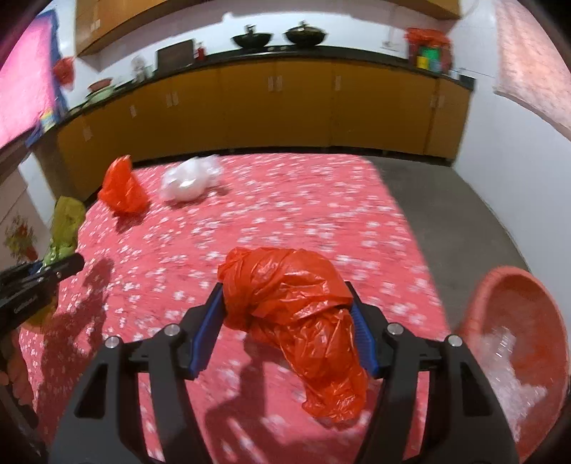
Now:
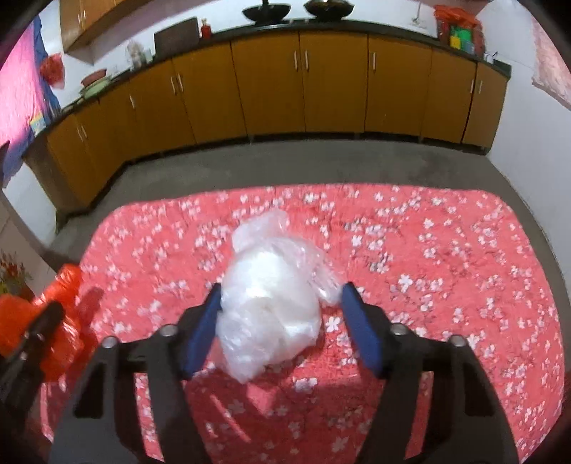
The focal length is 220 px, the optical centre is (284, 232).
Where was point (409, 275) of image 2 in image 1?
[254, 181]
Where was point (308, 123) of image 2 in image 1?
[281, 138]
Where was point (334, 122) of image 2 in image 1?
[303, 137]
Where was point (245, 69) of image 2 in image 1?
[229, 90]
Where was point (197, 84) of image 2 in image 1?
[190, 100]
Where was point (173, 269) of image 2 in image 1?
[156, 186]
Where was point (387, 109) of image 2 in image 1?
[351, 125]
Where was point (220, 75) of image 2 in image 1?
[209, 94]
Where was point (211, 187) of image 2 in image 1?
hidden
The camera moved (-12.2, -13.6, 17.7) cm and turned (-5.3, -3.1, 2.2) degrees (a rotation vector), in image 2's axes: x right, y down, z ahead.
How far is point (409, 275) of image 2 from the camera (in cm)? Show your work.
In image 1: (254, 181)
Lens distortion: too large to triangulate
Estimated depth ≈ 13.9 cm
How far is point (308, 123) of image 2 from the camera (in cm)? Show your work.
In image 1: (281, 138)
Lens distortion: too large to triangulate
Estimated depth ≈ 123.3 cm
